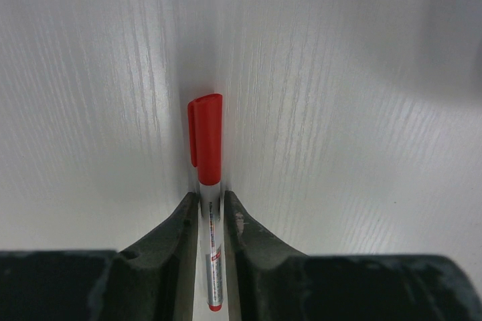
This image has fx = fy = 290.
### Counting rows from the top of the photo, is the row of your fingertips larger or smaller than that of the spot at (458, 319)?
Smaller.

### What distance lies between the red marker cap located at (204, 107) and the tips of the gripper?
Approximately 5.1 centimetres.

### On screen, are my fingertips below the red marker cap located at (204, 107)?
Yes.

